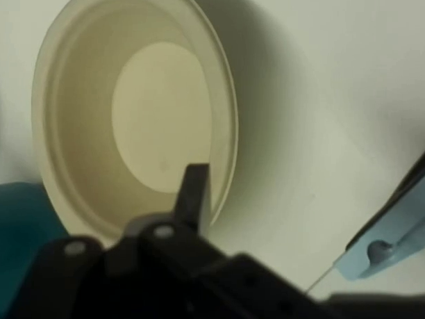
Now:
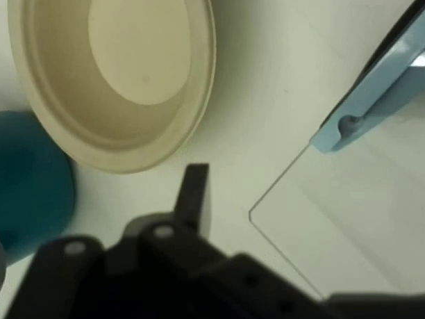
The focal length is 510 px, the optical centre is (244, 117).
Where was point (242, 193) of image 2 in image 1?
hidden
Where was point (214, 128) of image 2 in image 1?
[231, 225]
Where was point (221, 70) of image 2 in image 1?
[243, 163]
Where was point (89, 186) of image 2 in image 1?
hidden
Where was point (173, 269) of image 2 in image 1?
on the gripper
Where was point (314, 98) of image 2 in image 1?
[343, 205]
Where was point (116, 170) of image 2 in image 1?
hidden
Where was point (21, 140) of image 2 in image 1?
[30, 216]
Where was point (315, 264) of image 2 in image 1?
out of view
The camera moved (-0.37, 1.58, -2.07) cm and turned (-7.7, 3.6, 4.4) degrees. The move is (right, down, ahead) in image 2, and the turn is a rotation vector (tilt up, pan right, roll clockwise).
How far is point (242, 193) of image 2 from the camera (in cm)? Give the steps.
Same point in image 1: hidden, so can't triangulate
Estimated depth ≈ 30.4 cm
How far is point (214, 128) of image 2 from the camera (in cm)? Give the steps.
Same point in image 1: (231, 225)
Lens distortion: small
Corrected for the turn = (231, 225) rotated by (7.7, -3.6, -4.4) degrees = (205, 157)
Parallax in y = 157 − 128 = 29 px
Pixels from centre = 157 − 117 = 40 px
Depth = (focal length × move down − pixels from centre × move ahead) / parallax = (510 × 1.58 − 40 × (-2.07)) / 29 = (805.8 − (-82.8)) / 29 = 888.6 / 29 = 30.6 cm
